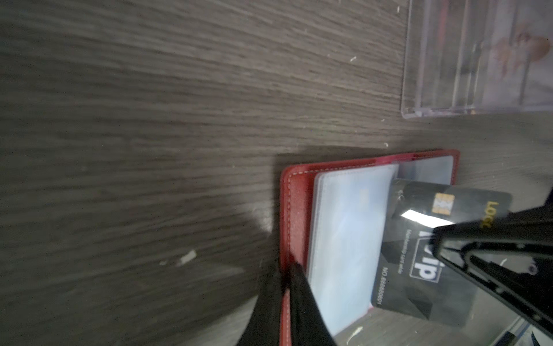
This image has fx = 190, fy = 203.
From where this photo was taken, how far away is the black credit card at x=419, y=264?
A. 4.5 inches
B. 2.4 inches

A.

How far does the camera sit from point x=368, y=22?
A. 5.5 inches
B. 2.8 inches
C. 3.9 inches

C.

Camera-wise, point x=480, y=152 or point x=252, y=221, which is closer?
A. point x=480, y=152
B. point x=252, y=221

B.

How much distance lies between the black credit card at x=419, y=264 and point x=252, y=64, point to point?
A. 5.4 inches
B. 9.9 inches

A.

Using depth, how far is point x=217, y=80 from point x=480, y=152?
A. 2.8 inches
B. 5.2 inches
C. 1.5 inches
D. 9.7 inches

D.

